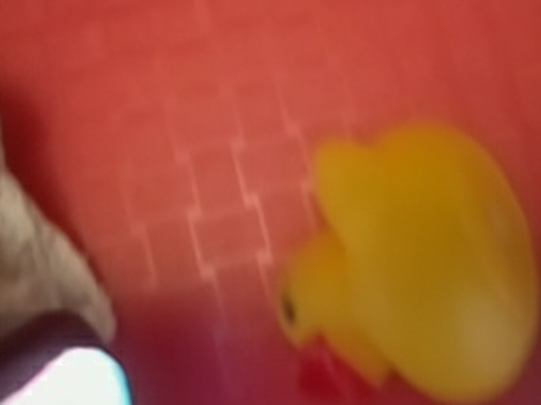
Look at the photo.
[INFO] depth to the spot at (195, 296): 9.2 cm
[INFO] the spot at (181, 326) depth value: 9.2 cm
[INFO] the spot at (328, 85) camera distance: 9.2 cm
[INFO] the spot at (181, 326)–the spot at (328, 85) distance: 4.0 cm
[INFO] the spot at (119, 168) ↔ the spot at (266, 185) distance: 2.2 cm
